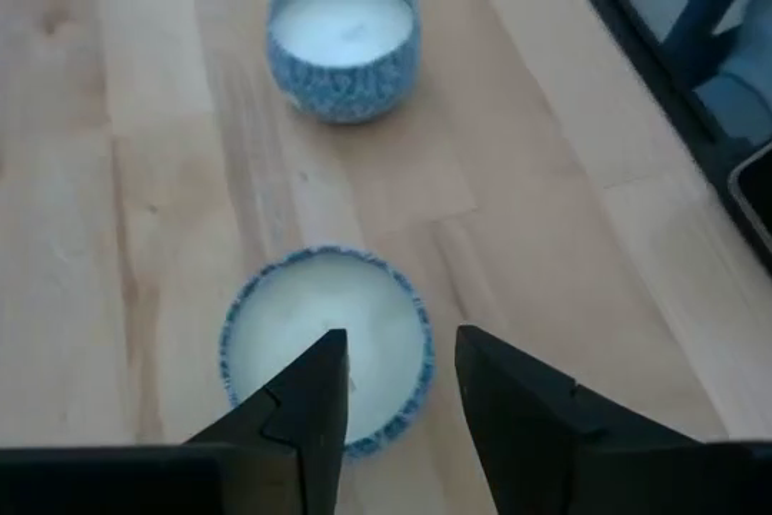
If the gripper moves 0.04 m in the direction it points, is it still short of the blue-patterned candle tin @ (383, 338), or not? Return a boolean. False
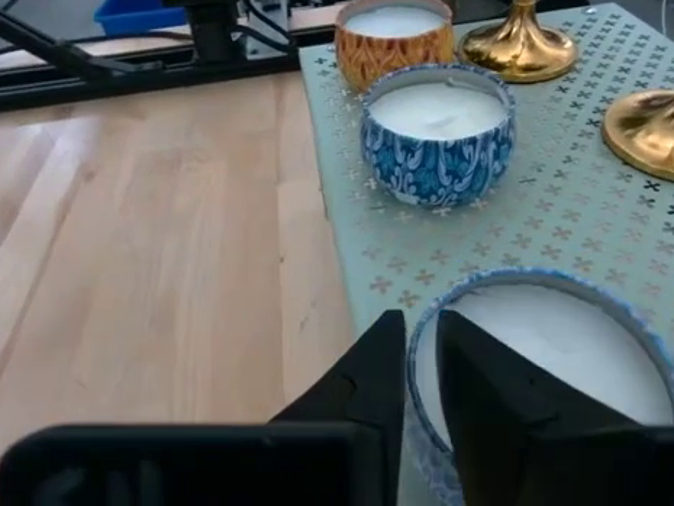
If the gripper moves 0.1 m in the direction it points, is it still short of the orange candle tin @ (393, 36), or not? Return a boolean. True
